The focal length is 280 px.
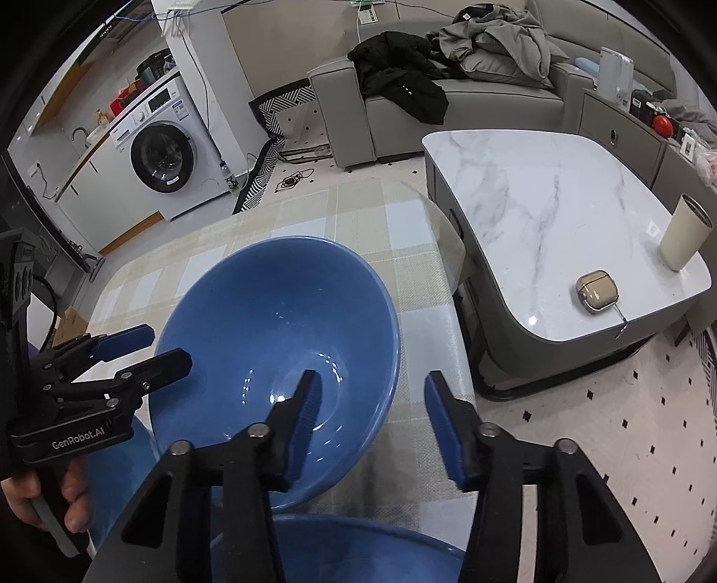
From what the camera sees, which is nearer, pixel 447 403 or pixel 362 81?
pixel 447 403

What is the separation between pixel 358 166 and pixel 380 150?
0.161 metres

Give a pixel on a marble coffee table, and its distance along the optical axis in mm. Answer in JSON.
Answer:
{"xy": [560, 202], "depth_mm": 420}

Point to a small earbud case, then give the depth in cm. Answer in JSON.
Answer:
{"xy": [596, 292], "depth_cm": 28.5}

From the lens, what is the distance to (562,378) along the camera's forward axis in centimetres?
59.3

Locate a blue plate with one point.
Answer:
[359,552]

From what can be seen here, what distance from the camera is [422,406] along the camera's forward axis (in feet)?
0.656

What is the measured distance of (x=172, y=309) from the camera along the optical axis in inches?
12.78

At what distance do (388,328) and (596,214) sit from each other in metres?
0.545

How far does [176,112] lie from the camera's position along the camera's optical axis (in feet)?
3.167

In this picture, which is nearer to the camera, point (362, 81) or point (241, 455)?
point (241, 455)

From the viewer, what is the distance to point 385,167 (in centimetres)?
129.4

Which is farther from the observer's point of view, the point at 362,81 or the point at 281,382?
the point at 362,81

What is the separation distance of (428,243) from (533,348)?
20.7cm

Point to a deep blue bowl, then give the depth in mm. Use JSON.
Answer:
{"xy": [278, 305], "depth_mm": 217}

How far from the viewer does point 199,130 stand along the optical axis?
3.696 ft

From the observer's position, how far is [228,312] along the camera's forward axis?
20.9 centimetres

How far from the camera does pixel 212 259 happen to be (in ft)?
1.175

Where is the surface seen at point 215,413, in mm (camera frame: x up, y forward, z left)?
(-83, 183, 124)

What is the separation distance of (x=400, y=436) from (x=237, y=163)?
1.799 metres

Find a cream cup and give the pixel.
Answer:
[684,236]

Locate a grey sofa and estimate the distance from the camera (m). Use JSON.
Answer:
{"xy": [448, 112], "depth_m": 1.017}

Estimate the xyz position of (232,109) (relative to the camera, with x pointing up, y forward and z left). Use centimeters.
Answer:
(124.4, 120.7, 86.0)
